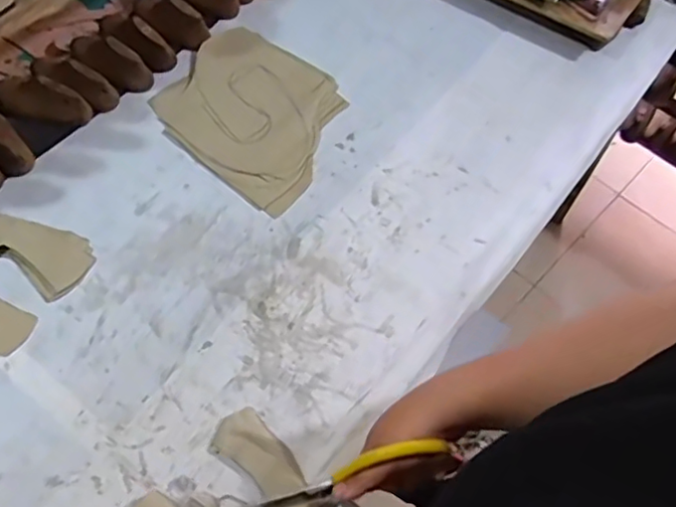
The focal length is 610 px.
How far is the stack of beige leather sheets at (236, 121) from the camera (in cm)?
82.6
